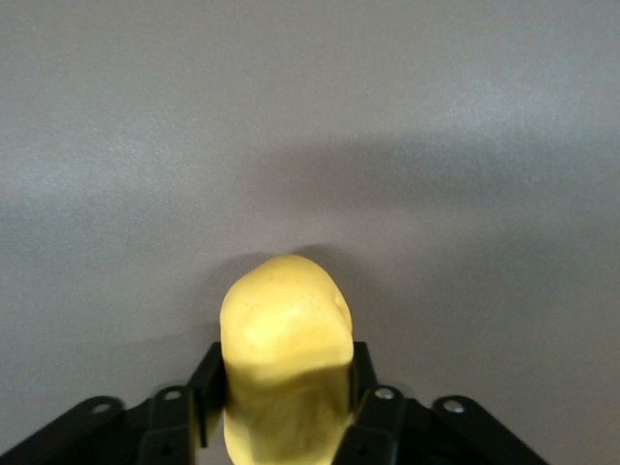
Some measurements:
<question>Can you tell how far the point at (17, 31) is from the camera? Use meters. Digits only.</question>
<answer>0.138</answer>
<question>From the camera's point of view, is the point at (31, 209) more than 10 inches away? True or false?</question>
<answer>False</answer>
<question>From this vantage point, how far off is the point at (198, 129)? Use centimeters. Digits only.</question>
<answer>14.5</answer>
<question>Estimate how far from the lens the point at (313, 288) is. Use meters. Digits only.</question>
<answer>0.136</answer>
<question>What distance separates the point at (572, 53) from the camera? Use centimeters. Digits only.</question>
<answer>14.8</answer>
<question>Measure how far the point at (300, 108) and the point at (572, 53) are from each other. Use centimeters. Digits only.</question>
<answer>11.0</answer>
